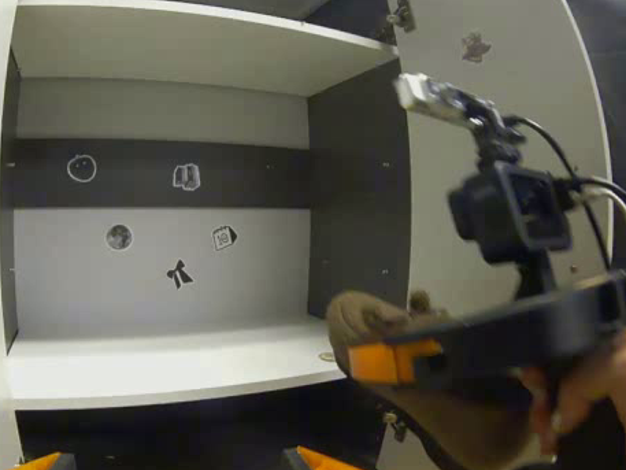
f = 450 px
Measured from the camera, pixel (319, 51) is 56 centimeters away.
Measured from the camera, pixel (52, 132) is 55 centimeters away.
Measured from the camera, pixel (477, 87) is 45 centimeters away.
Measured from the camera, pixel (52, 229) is 56 centimeters away.
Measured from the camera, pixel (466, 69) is 46 centimeters away.
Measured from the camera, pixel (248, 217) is 72 centimeters away.
